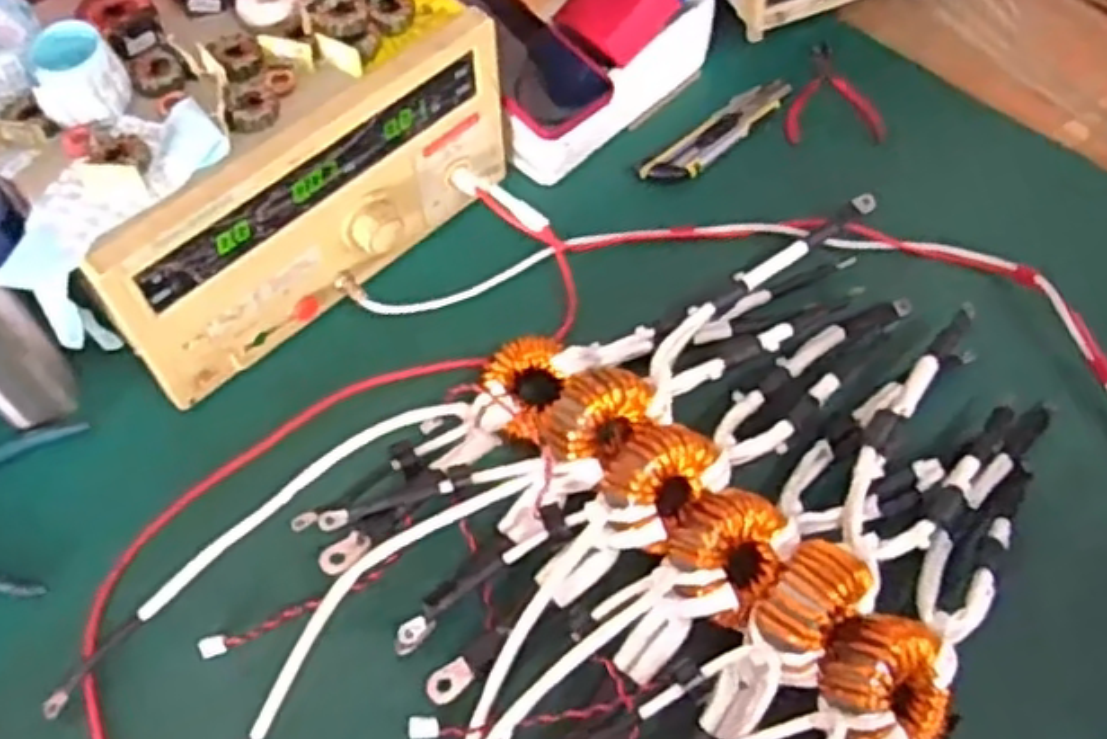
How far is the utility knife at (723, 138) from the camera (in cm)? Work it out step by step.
Edge pixels: (647, 182), (789, 83)
Physical size parallel to the image plane ≈ 14.5 cm
Size in pixels = √((789 − 647)² + (182 − 83)²) = 173 px
Focal length ≈ 1010 px
Distance from the camera = focal length × physical size / size in pixels = 1010 × 14.5 / 173 = 84.7 cm
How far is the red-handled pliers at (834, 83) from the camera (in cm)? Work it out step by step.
Edge pixels: (782, 124), (886, 125)
Physical size parallel to the image plane ≈ 8.9 cm
Size in pixels = √((886 − 782)² + (125 − 124)²) = 104 px
Distance from the camera = focal length × physical size / size in pixels = 1010 × 8.9 / 104 = 86.4 cm
